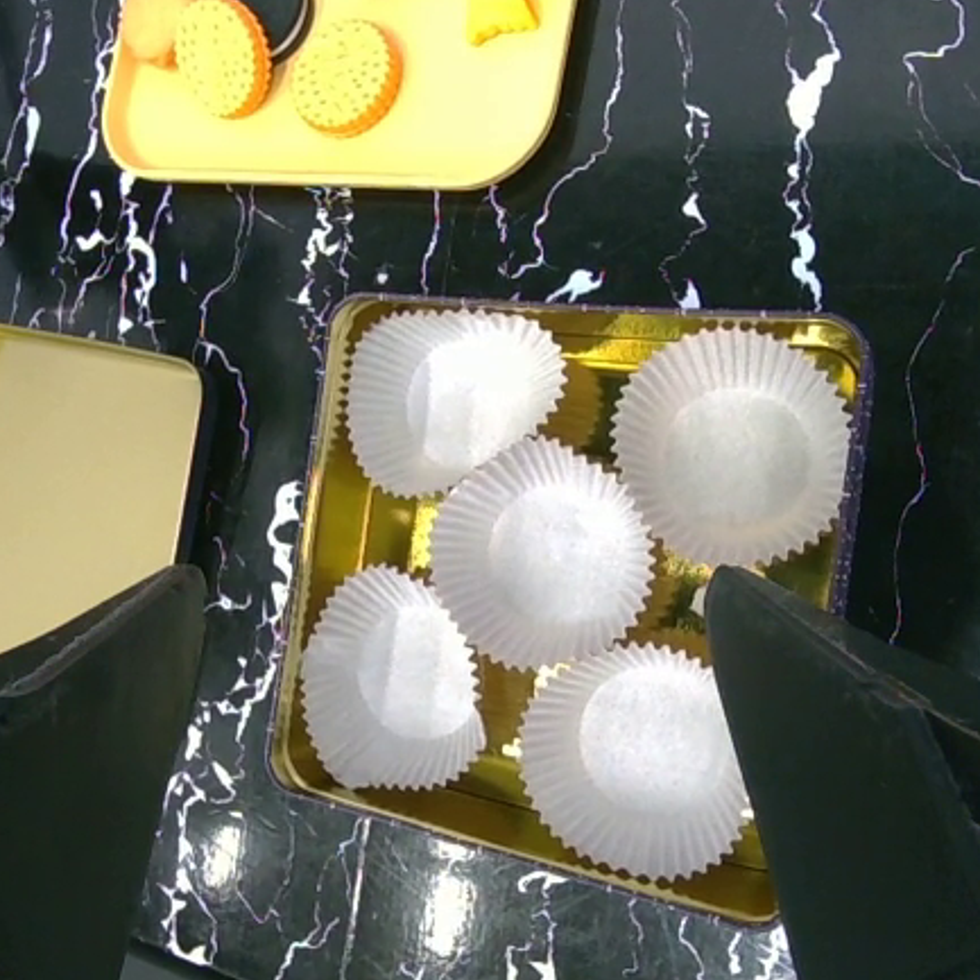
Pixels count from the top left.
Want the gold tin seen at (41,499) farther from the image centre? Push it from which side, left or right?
right

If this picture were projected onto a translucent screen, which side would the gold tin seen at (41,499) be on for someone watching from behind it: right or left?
right

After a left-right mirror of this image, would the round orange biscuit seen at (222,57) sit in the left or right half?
right

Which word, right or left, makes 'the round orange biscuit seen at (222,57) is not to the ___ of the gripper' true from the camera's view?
right

